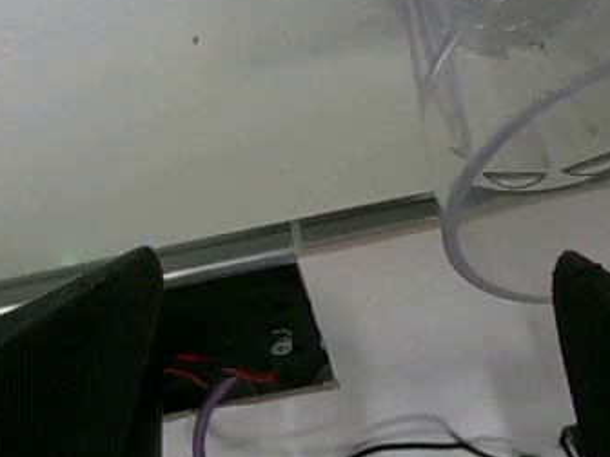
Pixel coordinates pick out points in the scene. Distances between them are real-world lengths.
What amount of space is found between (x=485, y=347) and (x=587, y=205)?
12.1 centimetres

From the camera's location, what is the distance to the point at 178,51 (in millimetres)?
210

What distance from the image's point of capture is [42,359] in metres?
0.10

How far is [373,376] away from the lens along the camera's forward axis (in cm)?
38.9

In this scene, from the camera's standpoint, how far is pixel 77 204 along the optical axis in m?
0.26

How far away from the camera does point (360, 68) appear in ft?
0.73

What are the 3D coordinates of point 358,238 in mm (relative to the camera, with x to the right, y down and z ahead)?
(22, 4, 285)

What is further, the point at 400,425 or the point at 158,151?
the point at 400,425

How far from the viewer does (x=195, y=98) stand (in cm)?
22.5

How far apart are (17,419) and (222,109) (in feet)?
0.48

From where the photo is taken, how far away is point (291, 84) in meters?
0.22

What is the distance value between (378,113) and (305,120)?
25mm

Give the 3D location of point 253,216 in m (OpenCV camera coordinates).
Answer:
(-0.019, -0.005, 0.275)

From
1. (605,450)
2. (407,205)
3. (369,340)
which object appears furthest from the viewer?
(369,340)

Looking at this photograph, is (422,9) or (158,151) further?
(158,151)

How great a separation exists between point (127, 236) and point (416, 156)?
0.366ft

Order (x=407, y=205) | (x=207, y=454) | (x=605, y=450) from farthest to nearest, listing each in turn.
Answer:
(x=207, y=454)
(x=407, y=205)
(x=605, y=450)

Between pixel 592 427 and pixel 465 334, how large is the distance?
0.25 m

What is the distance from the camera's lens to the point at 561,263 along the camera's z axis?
0.14 meters

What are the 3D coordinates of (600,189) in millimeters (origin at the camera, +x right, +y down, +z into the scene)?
(119, -15, 276)

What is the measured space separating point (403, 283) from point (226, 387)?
0.11m

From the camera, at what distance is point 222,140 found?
0.24m

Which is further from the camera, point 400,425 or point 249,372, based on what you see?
point 400,425
